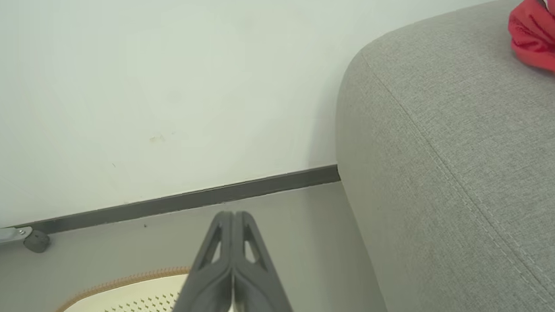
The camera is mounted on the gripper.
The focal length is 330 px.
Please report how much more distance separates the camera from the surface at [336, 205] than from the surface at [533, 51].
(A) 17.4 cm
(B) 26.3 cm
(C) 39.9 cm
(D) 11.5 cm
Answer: C
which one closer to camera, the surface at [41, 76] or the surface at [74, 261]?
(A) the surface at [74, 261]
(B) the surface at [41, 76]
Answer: B
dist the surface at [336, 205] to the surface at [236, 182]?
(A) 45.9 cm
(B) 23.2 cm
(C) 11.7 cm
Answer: B
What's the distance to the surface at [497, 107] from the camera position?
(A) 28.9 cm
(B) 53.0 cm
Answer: A
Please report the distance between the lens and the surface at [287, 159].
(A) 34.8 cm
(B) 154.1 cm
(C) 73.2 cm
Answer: C
